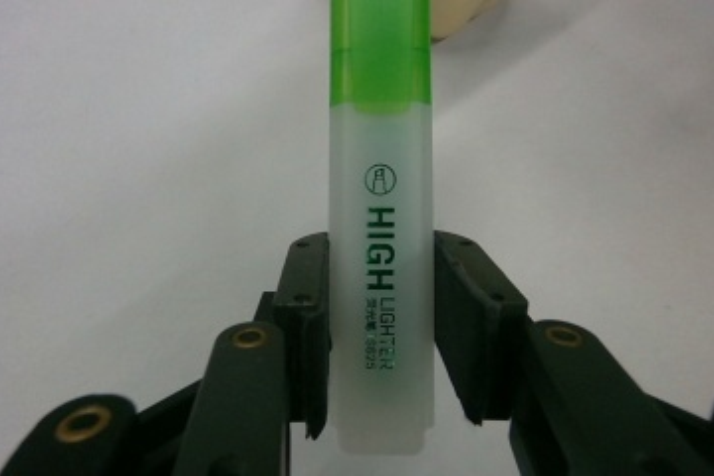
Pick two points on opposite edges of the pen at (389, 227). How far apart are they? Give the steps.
Real span ≈ 2.1 cm
Endpoints: (330, 227), (431, 227)
Span in the image = 431 - 330 = 101 px
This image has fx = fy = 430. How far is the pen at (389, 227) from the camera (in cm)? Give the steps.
Distance from the camera = focal length * real span / span in the image = 430 * 2.1 / 101 = 8.9 cm
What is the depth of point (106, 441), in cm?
5.3
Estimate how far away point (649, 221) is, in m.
0.184
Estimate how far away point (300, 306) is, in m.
0.071
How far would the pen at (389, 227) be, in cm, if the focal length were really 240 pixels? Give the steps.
Distance from the camera = focal length * real span / span in the image = 240 * 2.1 / 101 = 5.0 cm
